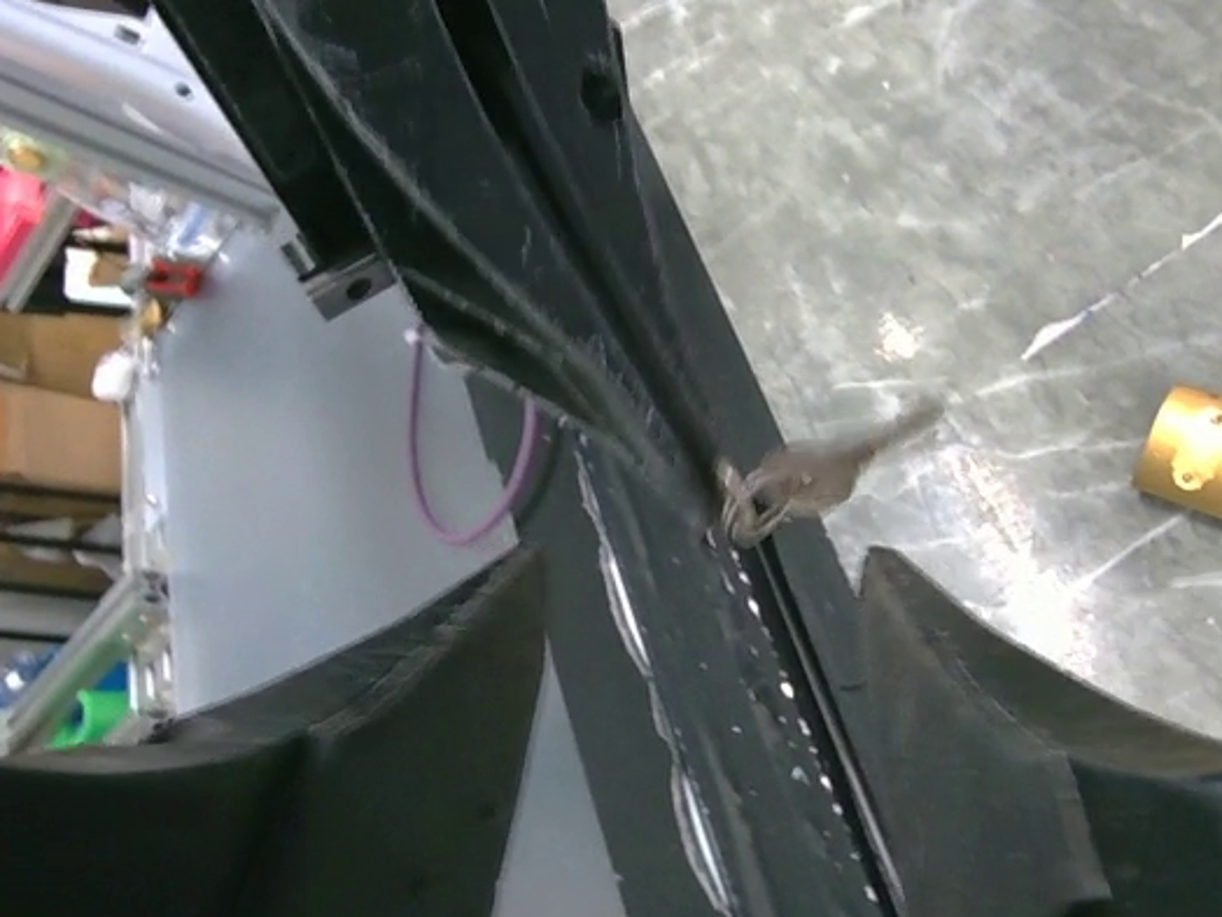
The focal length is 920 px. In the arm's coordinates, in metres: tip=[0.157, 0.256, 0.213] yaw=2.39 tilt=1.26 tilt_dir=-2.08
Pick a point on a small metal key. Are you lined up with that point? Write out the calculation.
Small metal key: pixel (782, 493)
Spot straight below the gripper: (1095, 657)
Gap right in the picture ≈ -0.001 m
Gap up in the picture ≈ 0.017 m
Picture right, in the arm's axes = (cos(yaw), sin(yaw)) = (cos(2.39), sin(2.39)) = (-0.731, 0.683)
Picture up, in the arm's axes = (-sin(yaw), cos(yaw)) = (-0.683, -0.731)
Move = gap right × picture right + gap up × picture up = -0.001 × (-0.731, 0.683) + 0.017 × (-0.683, -0.731) = (-0.011, -0.013) m
Target = tip + move = (0.157, 0.256) + (-0.011, -0.013) = (0.146, 0.243) m
Length of the move = √((-0.011)² + (-0.013)²) = 0.017 m
Lined up (within 0.02 m)? 0.017 < 0.02, so yes
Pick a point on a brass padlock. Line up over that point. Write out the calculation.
Brass padlock: pixel (1209, 435)
Spot straight below the gripper: (1095, 657)
Gap right in the picture ≈ 0.047 m
Gap up in the picture ≈ 0.064 m
Picture right, in the arm's axes = (cos(yaw), sin(yaw)) = (cos(2.39), sin(2.39)) = (-0.731, 0.683)
Picture up, in the arm's axes = (-sin(yaw), cos(yaw)) = (-0.683, -0.731)
Move = gap right × picture right + gap up × picture up = 0.047 × (-0.731, 0.683) + 0.064 × (-0.683, -0.731) = (-0.078, -0.015) m
Target = tip + move = (0.157, 0.256) + (-0.078, -0.015) = (0.079, 0.241) m
Length of the move = √((-0.078)² + (-0.015)²) = 0.079 m
Lined up before moving (within 0.02 m)? 0.079 ≥ 0.02, so no
